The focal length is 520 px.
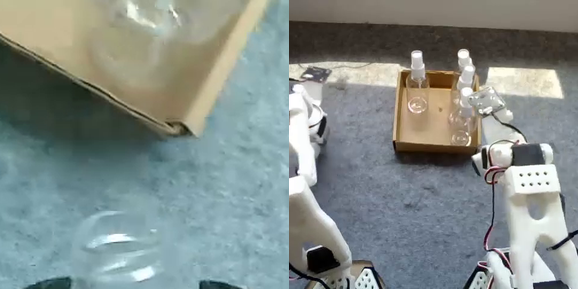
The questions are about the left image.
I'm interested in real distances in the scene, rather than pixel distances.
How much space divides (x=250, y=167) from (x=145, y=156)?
0.04 m

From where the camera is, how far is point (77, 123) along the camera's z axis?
0.649ft

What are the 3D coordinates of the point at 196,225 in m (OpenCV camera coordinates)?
(0.021, 0.032, 0.201)

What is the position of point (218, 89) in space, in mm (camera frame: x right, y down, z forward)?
(23, -17, 162)

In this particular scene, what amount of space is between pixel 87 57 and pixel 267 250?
0.337ft

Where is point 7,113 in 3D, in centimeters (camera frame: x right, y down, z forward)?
(-5.1, -1.2, 19.6)

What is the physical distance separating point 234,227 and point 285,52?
0.235 feet

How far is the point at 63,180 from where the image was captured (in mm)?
197

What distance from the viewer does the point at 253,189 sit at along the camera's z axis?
20.3cm

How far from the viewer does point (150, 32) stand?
19.9 cm

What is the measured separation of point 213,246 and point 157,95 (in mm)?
63

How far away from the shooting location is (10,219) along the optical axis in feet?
0.64

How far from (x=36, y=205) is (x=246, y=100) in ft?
0.30

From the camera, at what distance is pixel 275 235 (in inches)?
8.02

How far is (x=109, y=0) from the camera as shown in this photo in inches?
7.80

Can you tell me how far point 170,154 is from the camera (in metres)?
0.20

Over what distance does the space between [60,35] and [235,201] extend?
92 mm

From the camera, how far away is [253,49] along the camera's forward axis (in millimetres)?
205
